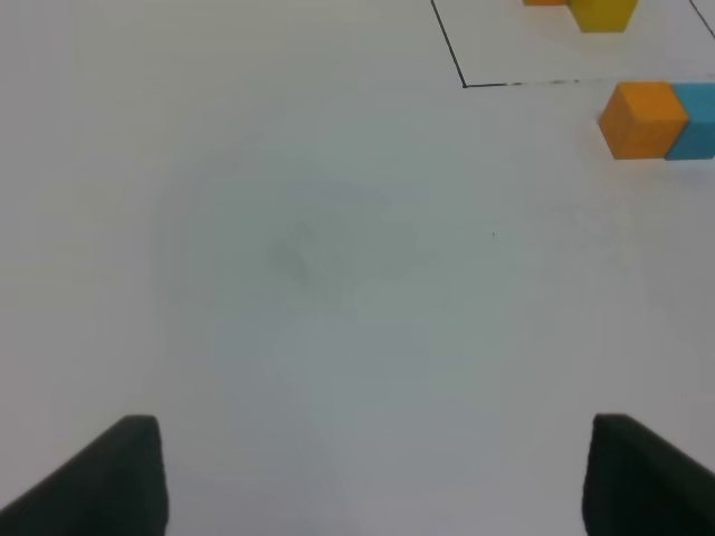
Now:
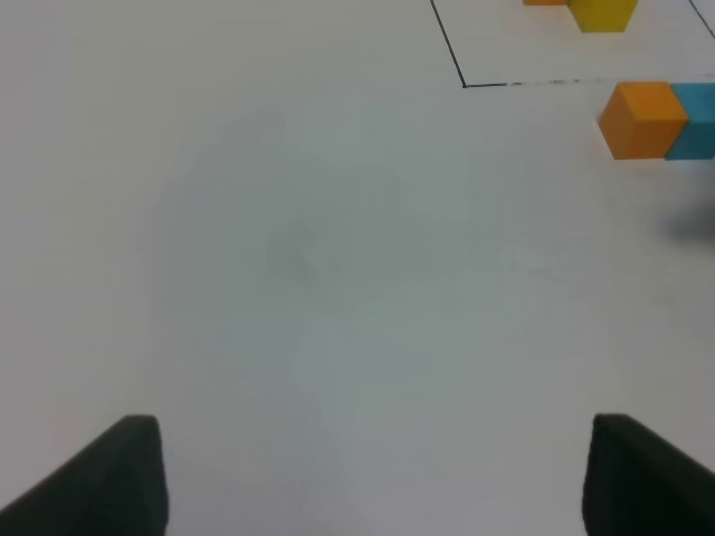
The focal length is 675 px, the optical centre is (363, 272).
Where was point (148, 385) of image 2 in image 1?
[148, 387]
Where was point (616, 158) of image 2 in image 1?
[616, 158]
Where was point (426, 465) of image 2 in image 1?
[426, 466]
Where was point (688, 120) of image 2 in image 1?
[689, 120]
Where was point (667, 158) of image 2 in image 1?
[667, 158]
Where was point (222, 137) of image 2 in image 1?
[222, 138]
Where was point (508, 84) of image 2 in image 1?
[509, 84]
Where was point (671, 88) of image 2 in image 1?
[672, 89]
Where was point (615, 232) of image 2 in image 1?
[615, 233]
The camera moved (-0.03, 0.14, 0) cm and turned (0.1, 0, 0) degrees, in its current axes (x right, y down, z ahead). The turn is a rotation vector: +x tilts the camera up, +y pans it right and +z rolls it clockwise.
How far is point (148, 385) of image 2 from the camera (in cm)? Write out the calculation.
Same point in image 1: (148, 387)
Lens distortion: small
Corrected for the turn = (148, 387) rotated by (-0.1, 0, 0) degrees = (148, 388)
Shift in y = 388 - 385 = 3 px, too small to triangulate
Depth by eye: about 35.7 cm
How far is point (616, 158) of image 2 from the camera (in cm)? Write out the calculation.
Same point in image 1: (616, 158)
Lens distortion: small
Corrected for the turn = (616, 158) rotated by (-0.1, 0, 0) degrees = (616, 159)
Shift in y = 159 - 158 = 1 px, too small to triangulate
Depth by eye: about 49.5 cm
